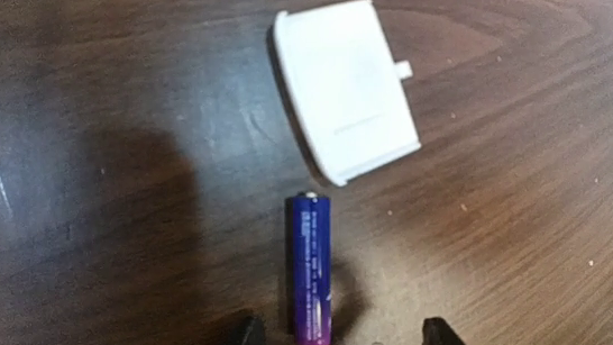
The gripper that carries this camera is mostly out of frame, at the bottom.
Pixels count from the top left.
Is the blue-purple battery @ (310, 207) inside 8 cm of the manipulator's finger tips? Reply YES or NO.
Answer:
YES
